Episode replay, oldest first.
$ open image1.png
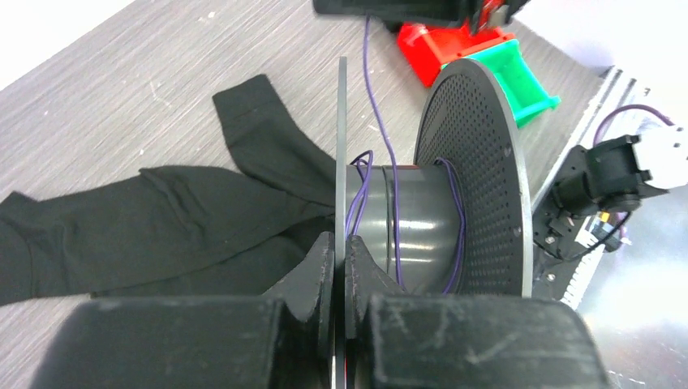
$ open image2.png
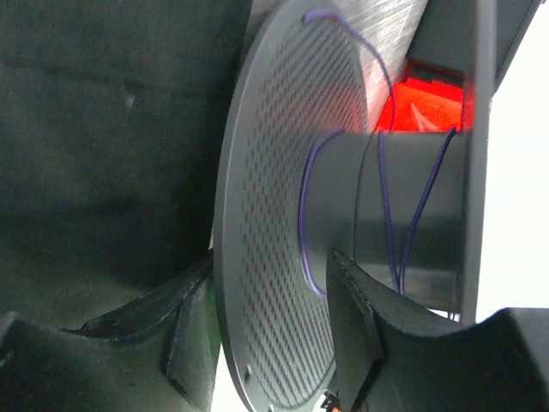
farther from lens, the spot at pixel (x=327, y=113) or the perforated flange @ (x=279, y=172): spot at pixel (x=327, y=113)
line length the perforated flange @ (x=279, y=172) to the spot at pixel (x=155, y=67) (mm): 57
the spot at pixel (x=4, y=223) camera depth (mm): 79
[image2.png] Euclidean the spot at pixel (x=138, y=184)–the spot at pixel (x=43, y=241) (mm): 27
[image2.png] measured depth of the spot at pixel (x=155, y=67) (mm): 92
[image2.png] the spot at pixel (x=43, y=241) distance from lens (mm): 88
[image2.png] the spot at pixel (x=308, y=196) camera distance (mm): 156
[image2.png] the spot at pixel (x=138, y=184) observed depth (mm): 102
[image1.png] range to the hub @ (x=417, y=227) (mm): 172
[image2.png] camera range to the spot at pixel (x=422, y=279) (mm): 141
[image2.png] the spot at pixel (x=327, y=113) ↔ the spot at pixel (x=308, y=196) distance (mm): 40
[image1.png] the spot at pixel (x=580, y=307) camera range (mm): 502
